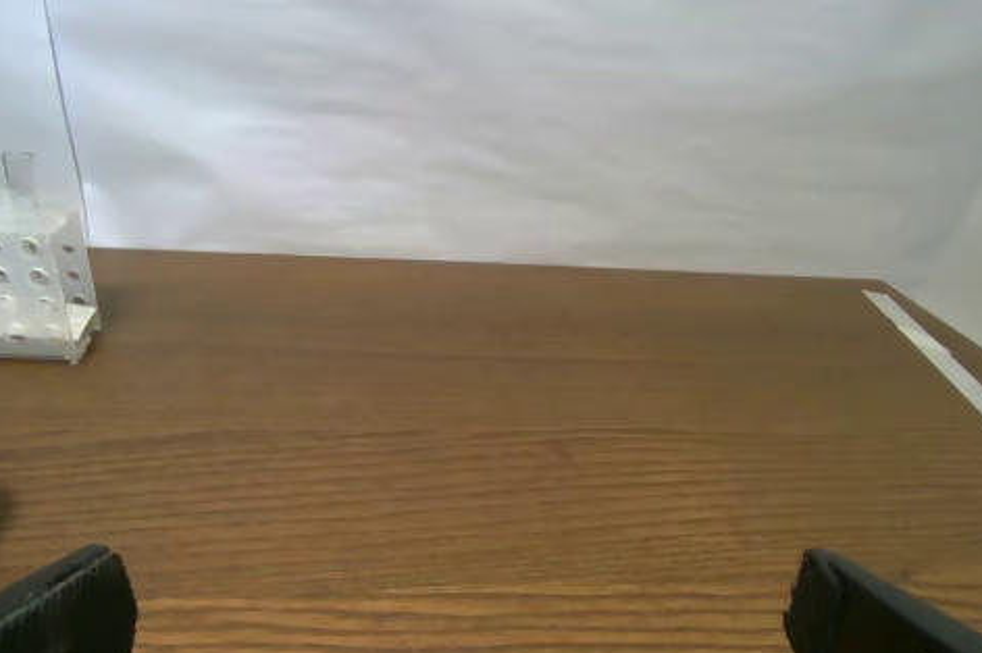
L/R of the rack @ (17, 175) w.r.t. gripper = Left.
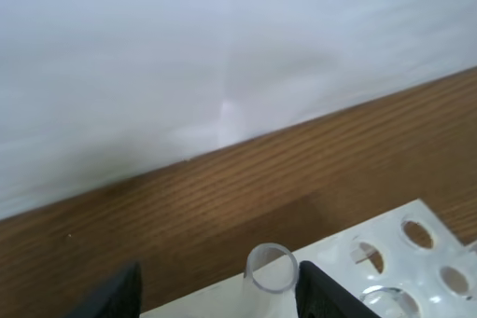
L/R of the rack @ (390, 267) w.r.t. gripper = Right.
